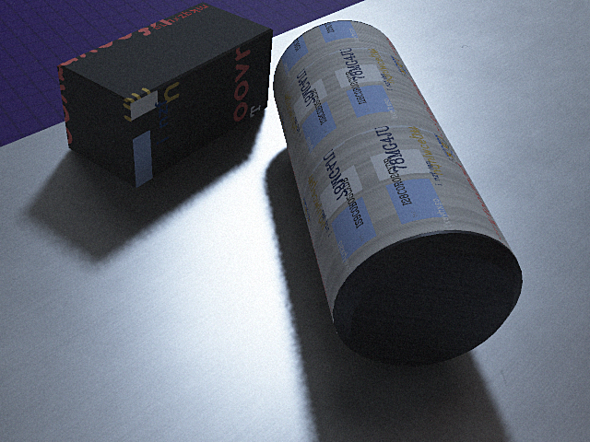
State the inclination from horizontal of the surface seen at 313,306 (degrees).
0 deg
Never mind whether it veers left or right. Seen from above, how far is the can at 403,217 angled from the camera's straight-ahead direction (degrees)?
13 deg
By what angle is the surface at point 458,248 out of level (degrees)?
45 deg
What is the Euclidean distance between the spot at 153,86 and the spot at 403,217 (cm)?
11.4 cm
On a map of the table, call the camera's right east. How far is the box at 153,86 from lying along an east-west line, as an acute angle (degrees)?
53 deg
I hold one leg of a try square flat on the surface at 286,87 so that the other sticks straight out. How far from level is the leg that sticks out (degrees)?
20 deg
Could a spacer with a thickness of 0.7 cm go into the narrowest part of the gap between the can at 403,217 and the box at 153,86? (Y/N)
Y
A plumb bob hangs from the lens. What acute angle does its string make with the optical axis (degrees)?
50 deg
